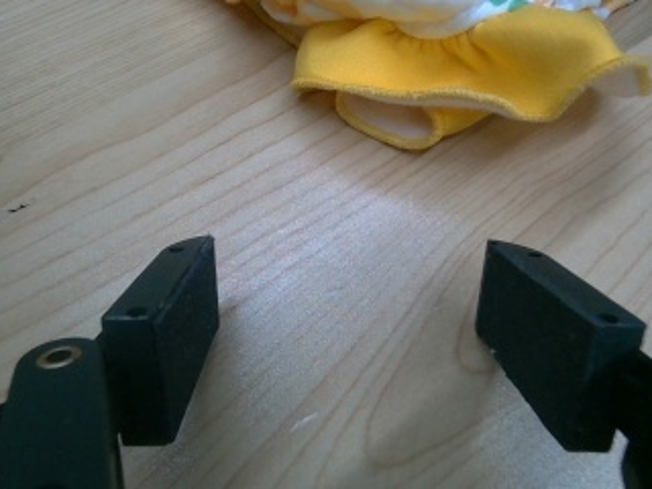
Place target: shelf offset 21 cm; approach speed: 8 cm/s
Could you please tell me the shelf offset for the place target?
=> 21 cm
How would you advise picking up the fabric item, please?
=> Please pinch a fold of the fabric gently and lift it slowly so that it doesn't snag.
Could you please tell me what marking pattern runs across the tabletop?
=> Wood grain lines
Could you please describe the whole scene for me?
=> A pale wooden surface fills most of the view, with a black gripper jaw on each side near the bottom. At the top is part of a fabric item with a yellow frilled edge and a white patterned section. The space between the jaws is empty.
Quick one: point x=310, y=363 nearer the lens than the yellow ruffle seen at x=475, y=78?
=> yes
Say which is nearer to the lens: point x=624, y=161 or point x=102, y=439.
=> point x=102, y=439
